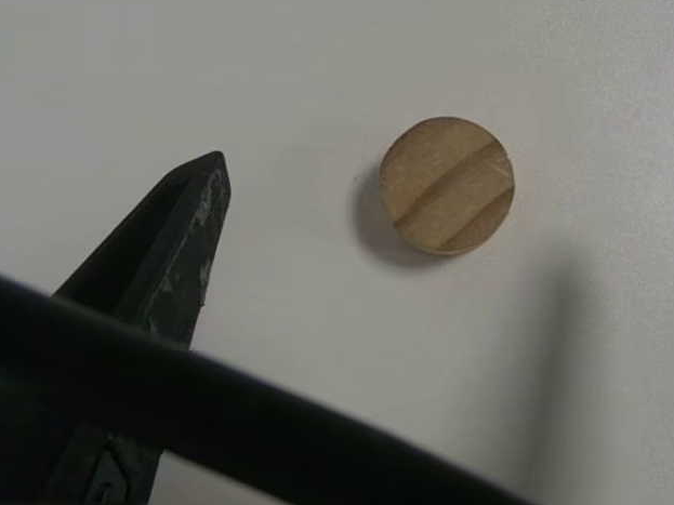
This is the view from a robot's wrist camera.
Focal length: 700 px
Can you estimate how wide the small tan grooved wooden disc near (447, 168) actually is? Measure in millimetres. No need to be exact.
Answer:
Around 31 mm
